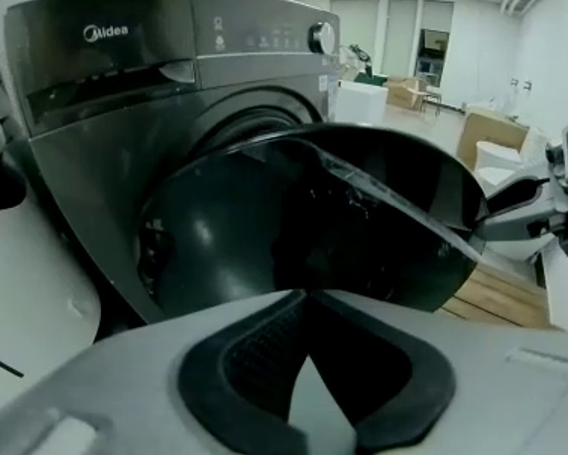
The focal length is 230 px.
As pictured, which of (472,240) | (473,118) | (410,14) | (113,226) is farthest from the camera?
(410,14)

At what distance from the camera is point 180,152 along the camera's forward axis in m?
0.28

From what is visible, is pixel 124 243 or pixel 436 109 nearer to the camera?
pixel 124 243

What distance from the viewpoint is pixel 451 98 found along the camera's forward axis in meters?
3.53

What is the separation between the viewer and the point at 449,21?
2.78 metres

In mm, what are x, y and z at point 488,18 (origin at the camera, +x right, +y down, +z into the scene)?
(3896, -3787, 2170)

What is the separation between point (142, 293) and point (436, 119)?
4654mm

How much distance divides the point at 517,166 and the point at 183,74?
2332mm

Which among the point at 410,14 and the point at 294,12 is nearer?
the point at 294,12

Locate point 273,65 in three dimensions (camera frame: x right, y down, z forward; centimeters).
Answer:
(-2.2, -25.7, 30.8)

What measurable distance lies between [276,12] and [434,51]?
5.59 meters

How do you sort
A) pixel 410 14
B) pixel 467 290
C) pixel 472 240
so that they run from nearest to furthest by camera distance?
pixel 472 240
pixel 467 290
pixel 410 14

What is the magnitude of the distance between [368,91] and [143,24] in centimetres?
304.1

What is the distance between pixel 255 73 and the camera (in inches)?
11.55

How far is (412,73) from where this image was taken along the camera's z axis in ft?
12.76

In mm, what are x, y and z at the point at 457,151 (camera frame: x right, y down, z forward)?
(1875, -759, 1971)

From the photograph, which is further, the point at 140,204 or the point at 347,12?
the point at 347,12

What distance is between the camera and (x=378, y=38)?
12.637ft

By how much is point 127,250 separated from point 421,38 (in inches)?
235.76

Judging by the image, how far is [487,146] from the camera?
1558 millimetres

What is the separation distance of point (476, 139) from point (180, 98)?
8.919 feet

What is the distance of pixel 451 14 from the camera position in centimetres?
265.7

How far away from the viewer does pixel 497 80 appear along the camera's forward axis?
2.68m
